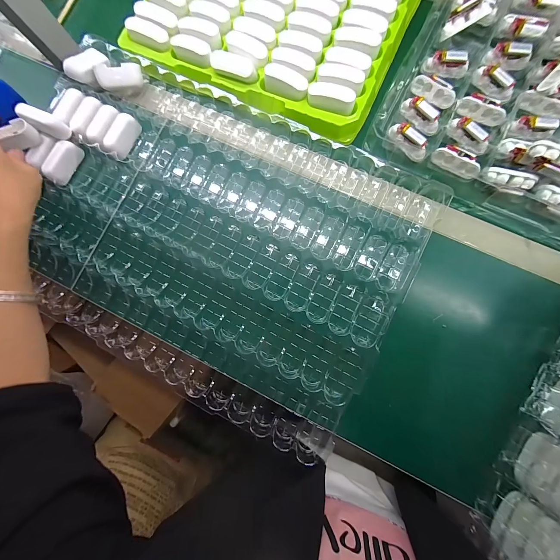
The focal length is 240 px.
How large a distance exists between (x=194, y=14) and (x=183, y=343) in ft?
1.592

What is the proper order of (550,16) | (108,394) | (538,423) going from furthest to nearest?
1. (108,394)
2. (550,16)
3. (538,423)

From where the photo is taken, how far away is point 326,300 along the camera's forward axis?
1.071 feet

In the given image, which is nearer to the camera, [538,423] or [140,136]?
[538,423]

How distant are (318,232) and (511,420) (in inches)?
12.98

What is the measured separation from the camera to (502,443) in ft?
0.955

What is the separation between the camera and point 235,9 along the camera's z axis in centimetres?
35.7

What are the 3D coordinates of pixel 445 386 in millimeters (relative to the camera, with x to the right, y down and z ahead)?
(228, 147, 330)

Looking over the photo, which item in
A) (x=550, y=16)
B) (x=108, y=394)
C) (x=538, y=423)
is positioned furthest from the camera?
(x=108, y=394)

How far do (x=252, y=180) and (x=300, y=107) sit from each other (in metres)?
0.121

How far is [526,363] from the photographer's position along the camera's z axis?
0.307m

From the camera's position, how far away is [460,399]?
1.057 feet

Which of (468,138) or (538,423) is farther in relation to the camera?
(468,138)

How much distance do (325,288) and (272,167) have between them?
0.193 metres

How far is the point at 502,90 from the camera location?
0.335 m

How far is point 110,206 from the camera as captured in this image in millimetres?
356

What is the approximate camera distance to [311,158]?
347mm

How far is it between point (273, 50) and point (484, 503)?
0.646 m

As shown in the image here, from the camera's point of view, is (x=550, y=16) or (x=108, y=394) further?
(x=108, y=394)

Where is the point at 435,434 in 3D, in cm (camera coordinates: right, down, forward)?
(20.9, 20.7, 32.4)

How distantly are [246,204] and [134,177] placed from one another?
17.7cm

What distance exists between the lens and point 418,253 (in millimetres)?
324

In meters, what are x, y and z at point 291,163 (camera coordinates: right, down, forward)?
(0.017, -0.169, 0.350)
